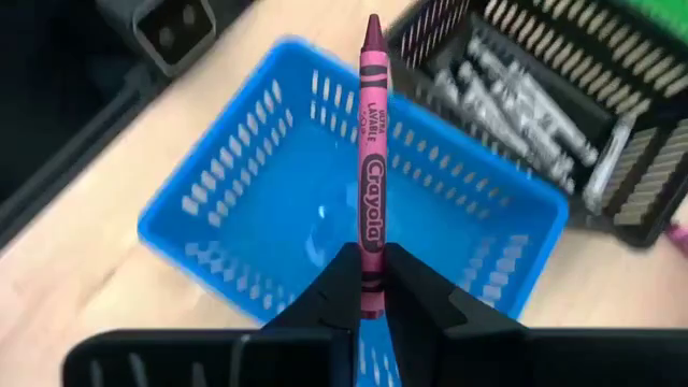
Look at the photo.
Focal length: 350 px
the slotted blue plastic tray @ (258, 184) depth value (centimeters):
20.5
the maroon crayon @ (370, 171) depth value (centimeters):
10.0
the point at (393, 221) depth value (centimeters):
20.4
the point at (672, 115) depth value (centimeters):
19.2
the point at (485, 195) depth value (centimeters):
18.0
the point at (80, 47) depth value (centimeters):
22.3
